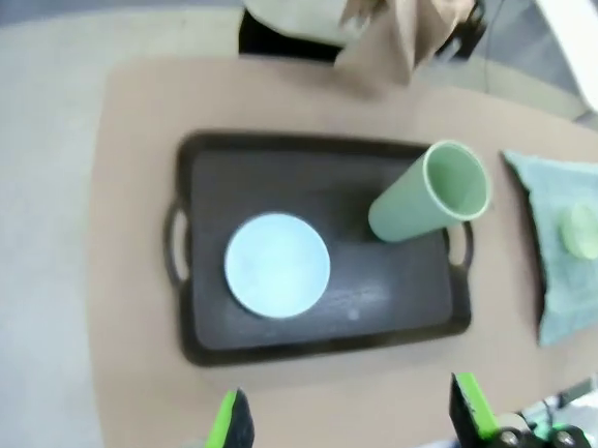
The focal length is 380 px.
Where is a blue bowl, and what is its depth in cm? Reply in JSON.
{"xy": [278, 265], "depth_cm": 41.9}
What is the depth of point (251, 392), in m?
0.43
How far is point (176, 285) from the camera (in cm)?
41.5
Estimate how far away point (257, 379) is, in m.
0.44
